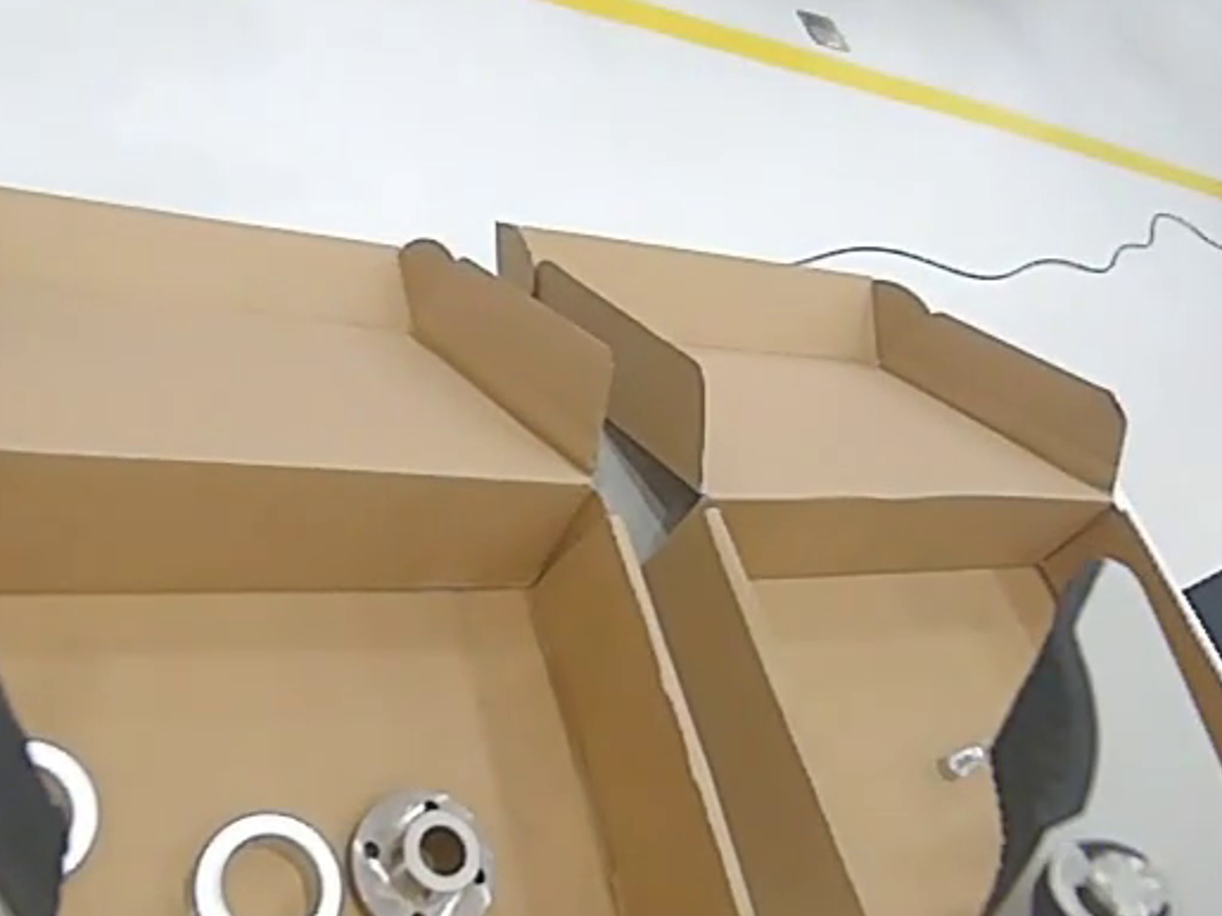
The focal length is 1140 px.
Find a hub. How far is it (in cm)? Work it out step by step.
Pixel: (423, 872)
Edges: (345, 869), (492, 869)
Size in the image = 492 - 345 = 147 px
Physical size ≈ 5.2 cm
Depth = focal length * physical size / size in the image = 1140 * 5.2 / 147 = 40.3 cm
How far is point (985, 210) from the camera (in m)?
2.636
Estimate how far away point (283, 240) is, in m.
0.637
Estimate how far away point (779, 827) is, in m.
0.452
